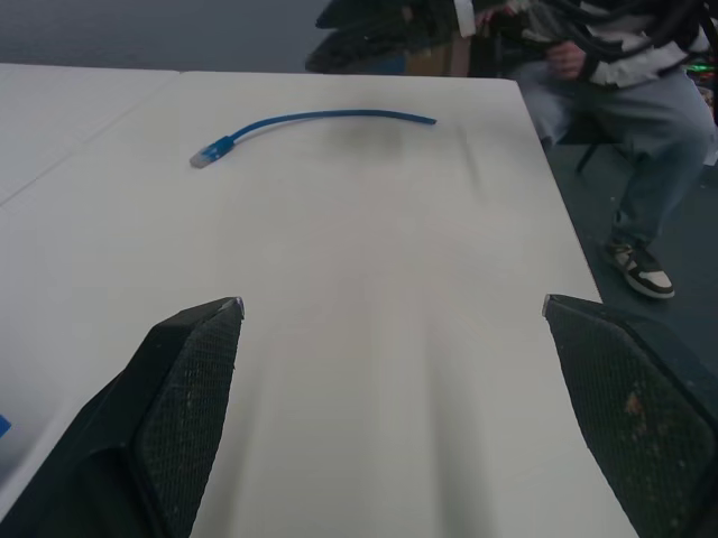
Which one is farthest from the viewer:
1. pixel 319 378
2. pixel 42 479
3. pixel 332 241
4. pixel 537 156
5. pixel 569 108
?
pixel 569 108

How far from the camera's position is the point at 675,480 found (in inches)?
2.41

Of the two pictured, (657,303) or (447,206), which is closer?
(447,206)

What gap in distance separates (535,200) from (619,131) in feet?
2.78

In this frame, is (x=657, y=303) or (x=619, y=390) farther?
(x=657, y=303)

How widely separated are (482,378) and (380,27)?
0.758 ft

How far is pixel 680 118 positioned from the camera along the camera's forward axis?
951 mm

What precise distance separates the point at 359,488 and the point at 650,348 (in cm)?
12.0

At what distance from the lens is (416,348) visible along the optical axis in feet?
0.68

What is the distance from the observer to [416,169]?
13.40 inches

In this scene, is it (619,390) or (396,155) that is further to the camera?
(396,155)

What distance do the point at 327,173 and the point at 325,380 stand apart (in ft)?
0.62

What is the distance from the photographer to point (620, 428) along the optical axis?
73mm

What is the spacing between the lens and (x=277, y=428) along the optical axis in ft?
0.58

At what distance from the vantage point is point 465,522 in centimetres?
14.9

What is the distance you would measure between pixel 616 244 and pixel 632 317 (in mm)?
1233

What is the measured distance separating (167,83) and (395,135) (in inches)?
11.68

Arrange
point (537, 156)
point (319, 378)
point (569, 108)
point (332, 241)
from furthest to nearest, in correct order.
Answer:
point (569, 108)
point (537, 156)
point (332, 241)
point (319, 378)

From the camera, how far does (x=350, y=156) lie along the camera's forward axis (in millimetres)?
357

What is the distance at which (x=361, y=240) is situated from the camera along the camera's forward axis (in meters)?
0.27

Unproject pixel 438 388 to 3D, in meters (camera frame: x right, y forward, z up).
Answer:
(0.034, 0.190, -0.051)

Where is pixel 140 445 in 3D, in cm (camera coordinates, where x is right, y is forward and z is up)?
(-2.8, 5.7, -2.3)

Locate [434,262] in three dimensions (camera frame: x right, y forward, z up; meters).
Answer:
(0.044, 0.254, 0.005)
